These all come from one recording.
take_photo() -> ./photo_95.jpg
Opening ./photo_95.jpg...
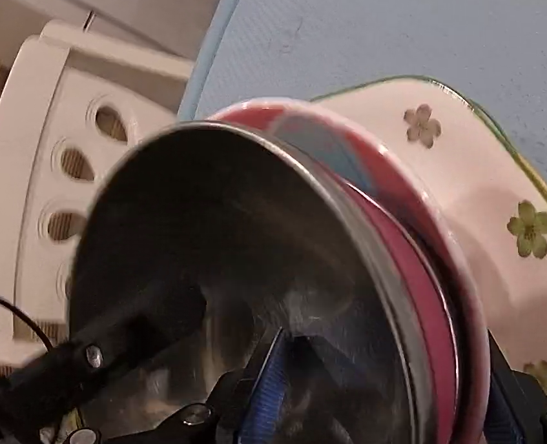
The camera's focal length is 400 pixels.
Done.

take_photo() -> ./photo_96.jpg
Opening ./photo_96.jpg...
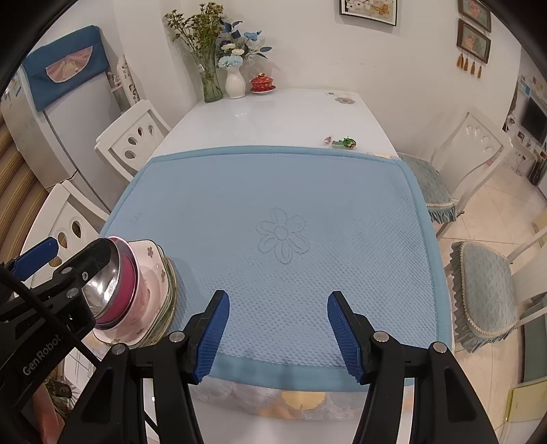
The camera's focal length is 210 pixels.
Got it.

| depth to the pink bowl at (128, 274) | 22 centimeters |
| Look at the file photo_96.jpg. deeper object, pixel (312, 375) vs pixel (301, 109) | pixel (301, 109) |
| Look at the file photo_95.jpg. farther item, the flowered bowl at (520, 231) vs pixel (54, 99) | pixel (54, 99) |
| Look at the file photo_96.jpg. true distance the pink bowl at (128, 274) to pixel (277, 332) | 21 centimeters |
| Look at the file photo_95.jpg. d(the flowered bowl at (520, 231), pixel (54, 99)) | 42 centimeters |
